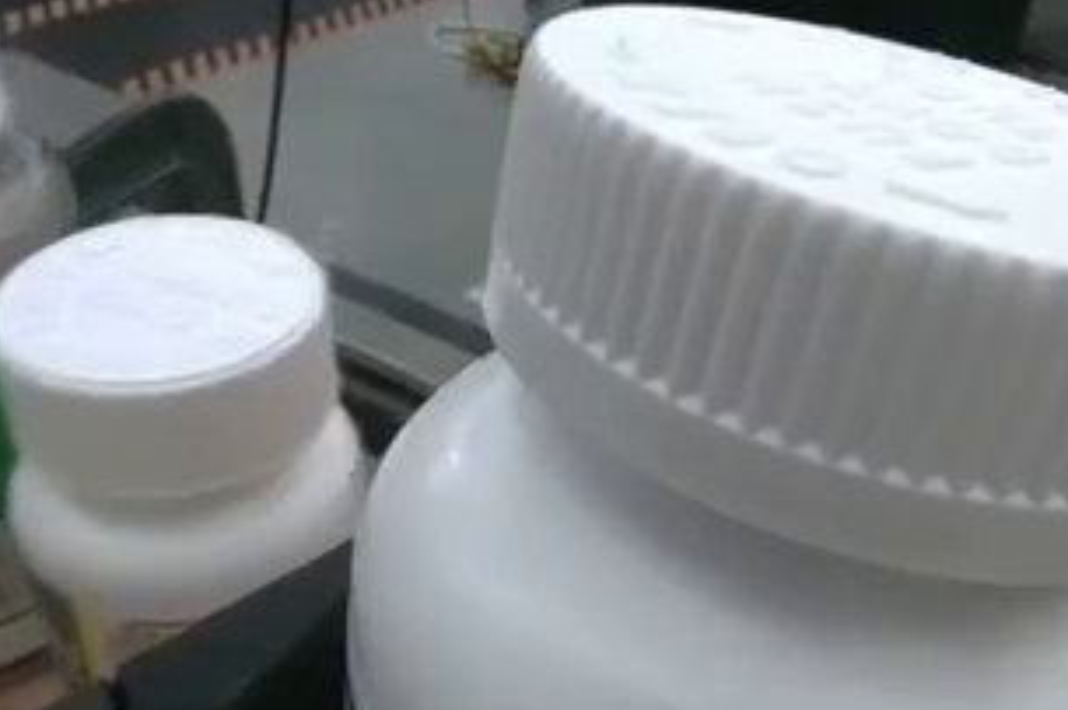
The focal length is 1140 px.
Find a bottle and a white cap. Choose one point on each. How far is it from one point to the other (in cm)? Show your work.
Bottle: at (155, 327), depth ≈ 14.8 cm
White cap: at (919, 306), depth ≈ 5.6 cm
Difference in the image plane ≈ 7.8 cm
Depth difference = 14.8 - 5.6 = 9.2 cm
Total distance = √(difference in the image plane² + depth difference²) = √(7.8² + 9.2²) = 12.1 cm
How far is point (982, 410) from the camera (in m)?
0.059
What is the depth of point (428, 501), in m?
0.080
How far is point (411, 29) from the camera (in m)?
2.860
